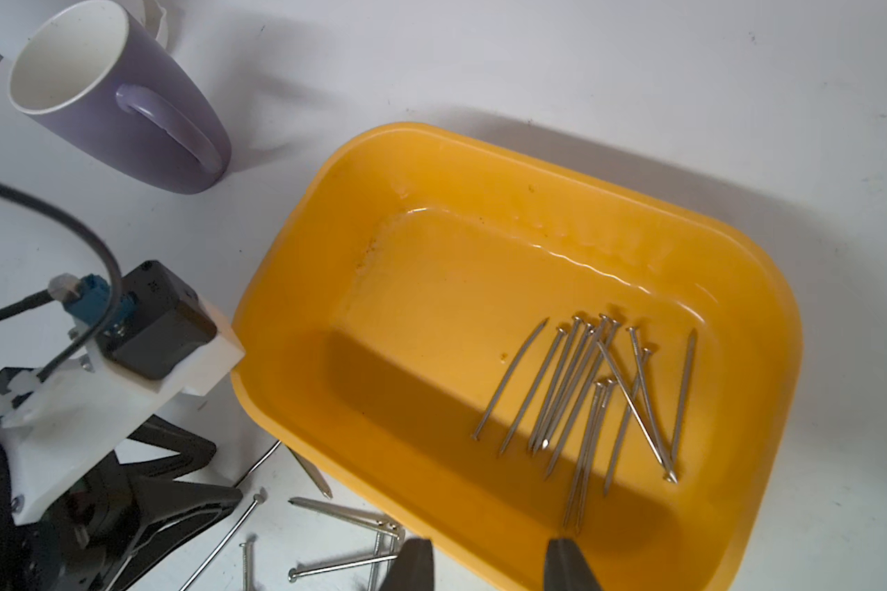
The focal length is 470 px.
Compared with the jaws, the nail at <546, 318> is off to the right.
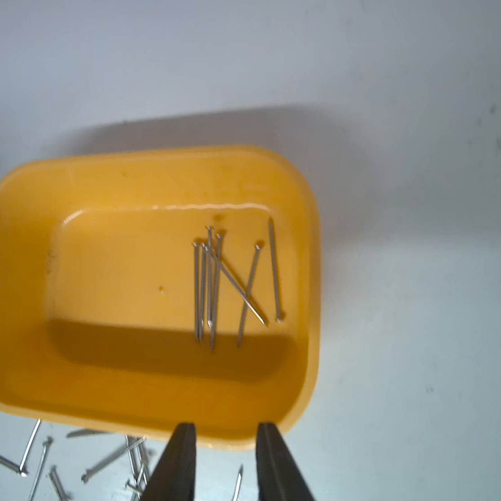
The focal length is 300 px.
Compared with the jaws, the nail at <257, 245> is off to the right.
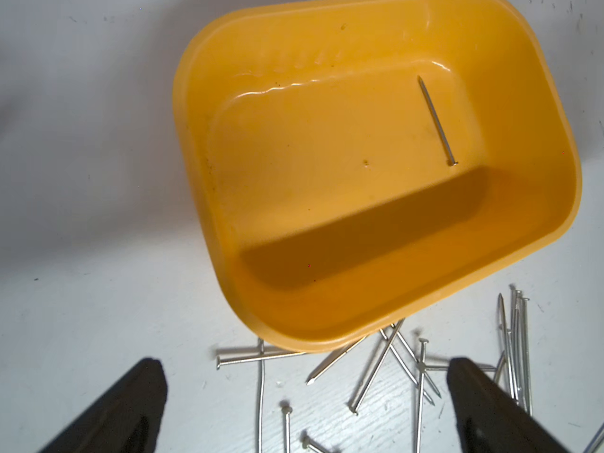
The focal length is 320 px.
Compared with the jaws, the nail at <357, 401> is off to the right.
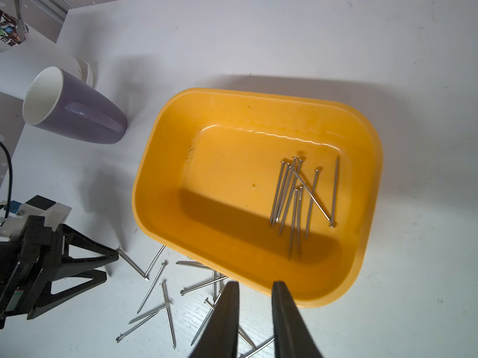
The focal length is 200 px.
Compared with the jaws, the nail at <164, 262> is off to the left.
